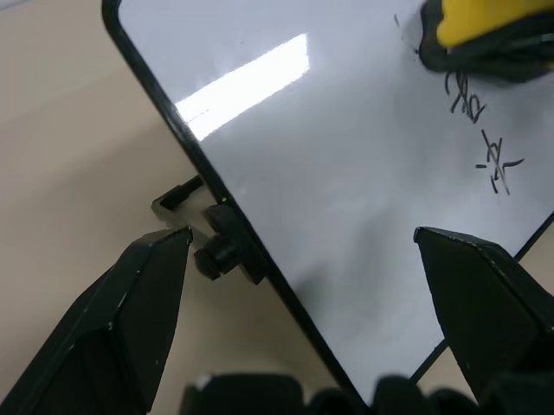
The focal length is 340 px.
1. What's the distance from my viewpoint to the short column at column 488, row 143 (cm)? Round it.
18 cm.
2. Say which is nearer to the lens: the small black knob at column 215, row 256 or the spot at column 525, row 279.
The spot at column 525, row 279.
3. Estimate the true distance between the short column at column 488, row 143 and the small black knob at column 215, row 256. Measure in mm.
155 mm.
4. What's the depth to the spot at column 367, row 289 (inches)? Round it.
6 in.
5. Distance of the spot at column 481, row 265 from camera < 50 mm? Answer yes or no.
No.
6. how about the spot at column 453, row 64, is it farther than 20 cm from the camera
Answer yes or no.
No.
